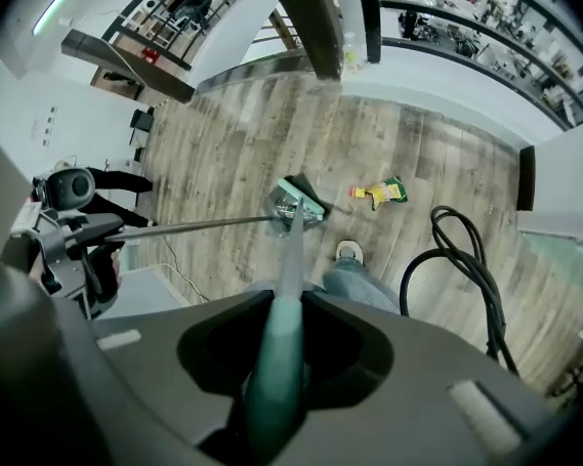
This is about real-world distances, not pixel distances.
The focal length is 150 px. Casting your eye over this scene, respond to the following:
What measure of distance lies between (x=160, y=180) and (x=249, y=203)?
1395 millimetres

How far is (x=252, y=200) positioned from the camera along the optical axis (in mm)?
885

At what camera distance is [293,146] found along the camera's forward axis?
0.748 m

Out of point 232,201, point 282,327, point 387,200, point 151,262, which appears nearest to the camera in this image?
point 282,327

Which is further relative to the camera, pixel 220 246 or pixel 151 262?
pixel 151 262

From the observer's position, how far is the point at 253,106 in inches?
32.13

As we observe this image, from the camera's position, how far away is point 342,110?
62.1 centimetres

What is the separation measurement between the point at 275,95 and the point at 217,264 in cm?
121.3

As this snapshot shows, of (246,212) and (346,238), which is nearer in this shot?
(346,238)

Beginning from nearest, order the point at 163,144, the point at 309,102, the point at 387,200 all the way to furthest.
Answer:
the point at 387,200, the point at 309,102, the point at 163,144

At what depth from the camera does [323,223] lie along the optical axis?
73.7cm

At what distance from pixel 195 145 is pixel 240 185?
0.690 meters

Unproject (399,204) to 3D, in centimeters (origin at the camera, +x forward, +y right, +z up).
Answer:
(59.0, 46.8, 11.7)

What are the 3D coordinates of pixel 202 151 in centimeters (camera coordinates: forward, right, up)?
(104.1, -71.8, 64.7)

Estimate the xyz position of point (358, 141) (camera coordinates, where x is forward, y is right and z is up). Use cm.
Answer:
(62.0, 31.3, 42.0)

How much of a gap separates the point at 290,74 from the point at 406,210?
40.72 inches

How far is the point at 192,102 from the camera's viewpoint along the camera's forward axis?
3.581 feet

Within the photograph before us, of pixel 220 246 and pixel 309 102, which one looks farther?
pixel 220 246

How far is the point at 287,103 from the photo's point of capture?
2.389ft

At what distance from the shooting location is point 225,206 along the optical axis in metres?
0.978

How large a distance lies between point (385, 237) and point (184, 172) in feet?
5.139

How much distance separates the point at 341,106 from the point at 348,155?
11.00 inches

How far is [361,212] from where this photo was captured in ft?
2.166
